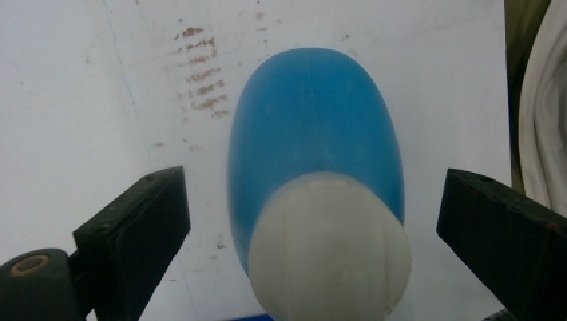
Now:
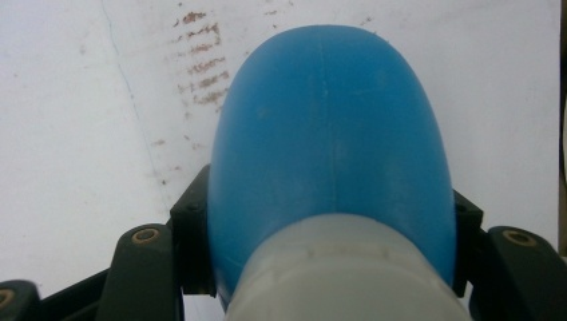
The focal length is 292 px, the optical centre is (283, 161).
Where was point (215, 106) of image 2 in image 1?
[211, 111]
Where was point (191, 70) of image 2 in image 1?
[190, 79]
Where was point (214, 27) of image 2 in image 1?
[211, 41]
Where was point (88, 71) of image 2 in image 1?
[93, 79]
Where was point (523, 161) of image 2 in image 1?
[482, 159]
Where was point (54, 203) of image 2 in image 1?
[55, 204]
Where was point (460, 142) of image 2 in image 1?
[428, 143]
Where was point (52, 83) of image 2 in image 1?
[58, 90]
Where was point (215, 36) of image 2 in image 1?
[212, 49]
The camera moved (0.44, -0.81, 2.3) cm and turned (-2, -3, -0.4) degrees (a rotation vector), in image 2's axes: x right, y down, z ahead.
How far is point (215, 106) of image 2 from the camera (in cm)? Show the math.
In image 1: (211, 111)
Lens distortion: small
Without the rotation = (211, 111) rotated by (2, 3, 0.4) degrees = (227, 101)
Shift in x = 227 - 215 = 12 px
Pixels from centre = 227 - 283 = -56 px
Depth = (focal length × move right - pixels from centre × move ahead) / shift = (292 × 0.44 - (-56) × 2.3) / 12 = (128.48 - (-128.8)) / 12 = 257.28 / 12 = 21.4 cm
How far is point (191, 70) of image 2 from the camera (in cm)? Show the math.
In image 1: (190, 79)
Lens distortion: small
Without the rotation = (190, 79) rotated by (2, 3, 0.4) degrees = (206, 69)
Shift in x = 206 - 191 = 15 px
Pixels from centre = 206 - 283 = -77 px
Depth = (focal length × move right - pixels from centre × move ahead) / shift = (292 × 0.44 - (-77) × 2.3) / 15 = (128.48 - (-177.1)) / 15 = 305.58 / 15 = 20.4 cm
